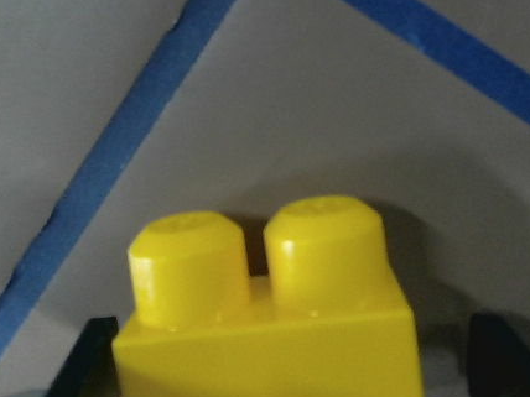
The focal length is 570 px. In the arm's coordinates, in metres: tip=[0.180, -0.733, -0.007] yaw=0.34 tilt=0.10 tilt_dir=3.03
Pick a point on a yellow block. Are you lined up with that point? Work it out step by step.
Yellow block: pixel (313, 337)
Spot straight below the gripper: (296, 325)
Error right in the image: about 0.005 m
Error up in the image: about 0.016 m (measured in the arm's xy plane; from this camera angle, the point appears below the landing spot)
Image right, in the arm's axes = (cos(yaw), sin(yaw)) = (cos(0.34), sin(0.34)) = (0.943, 0.333)
Image up, in the arm's axes = (-sin(yaw), cos(yaw)) = (-0.333, 0.943)
Move = error right * image right + error up * image up = 0.005 * (0.943, 0.333) + 0.016 * (-0.333, 0.943) = (-0.001, 0.017) m
Target = tip + move = (0.180, -0.733) + (-0.001, 0.017) = (0.179, -0.716) m
Distance to move = sqrt((-0.001)^2 + 0.017^2) = 0.017 m
Lined up (within 0.02 m)? 0.017 < 0.02, so yes
